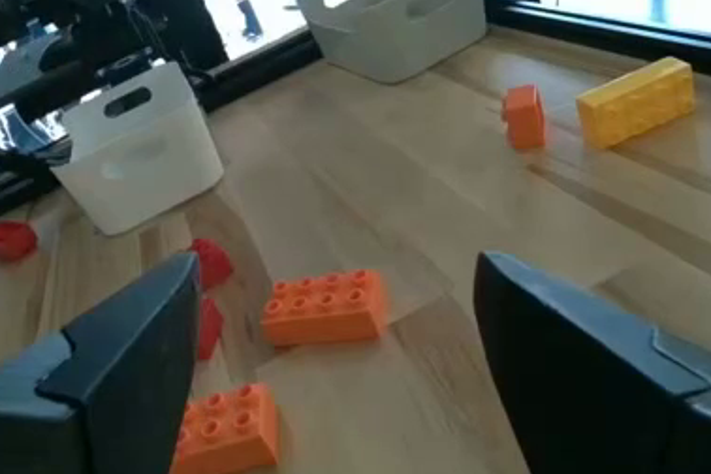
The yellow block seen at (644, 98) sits 36.7 centimeters from the camera.
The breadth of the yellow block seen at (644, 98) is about 3.5 centimeters.
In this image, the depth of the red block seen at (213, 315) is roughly 37.8 centimeters.
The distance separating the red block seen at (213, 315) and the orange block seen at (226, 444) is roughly 11.4 centimeters.
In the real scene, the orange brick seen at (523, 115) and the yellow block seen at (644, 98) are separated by 7.0 centimeters, point to point.
